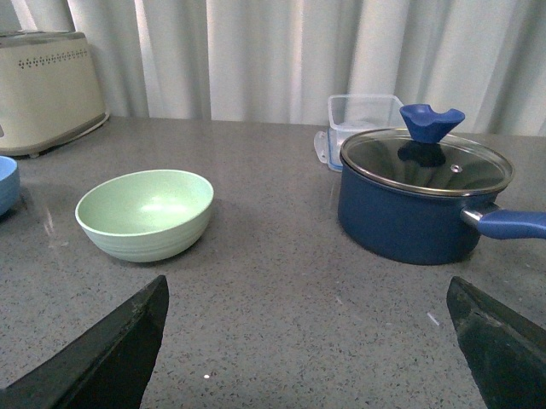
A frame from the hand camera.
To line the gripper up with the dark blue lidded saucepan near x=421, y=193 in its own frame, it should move 12.4 centimetres to the right and 7.0 centimetres down.
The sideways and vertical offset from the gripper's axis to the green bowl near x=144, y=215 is 16.2 centimetres to the left and 13.9 centimetres down.
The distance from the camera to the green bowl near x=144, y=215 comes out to 40.4 centimetres.
